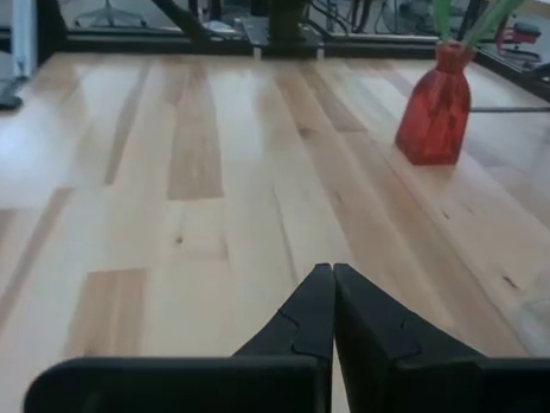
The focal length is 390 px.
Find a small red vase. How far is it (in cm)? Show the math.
Position in the image: (434, 119)
Edge pixels: (423, 164), (452, 42)
Size in the image = sqrt((452 - 423)**2 + (164 - 42)**2) = 125 px
Real size ~ 11.3 cm
Depth = focal length * real size / size in the image = 390 * 11.3 / 125 = 35.3 cm
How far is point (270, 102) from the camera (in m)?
0.48
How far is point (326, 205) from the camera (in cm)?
32.0
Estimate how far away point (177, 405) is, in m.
0.04
